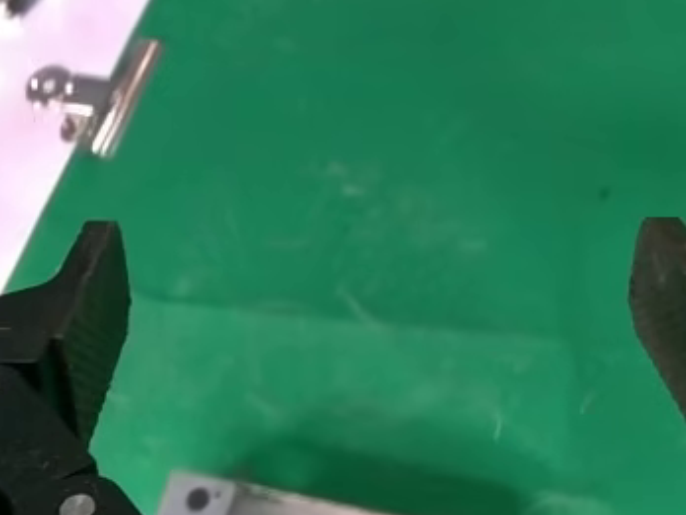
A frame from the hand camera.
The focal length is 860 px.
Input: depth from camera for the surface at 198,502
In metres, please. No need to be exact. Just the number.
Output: 0.29
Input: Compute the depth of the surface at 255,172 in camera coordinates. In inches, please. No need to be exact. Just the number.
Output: 15
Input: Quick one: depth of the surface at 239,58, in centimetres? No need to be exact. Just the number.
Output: 43
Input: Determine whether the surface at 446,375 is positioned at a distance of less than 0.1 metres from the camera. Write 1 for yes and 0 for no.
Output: 0
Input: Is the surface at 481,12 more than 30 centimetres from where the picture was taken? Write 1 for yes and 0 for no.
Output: 1
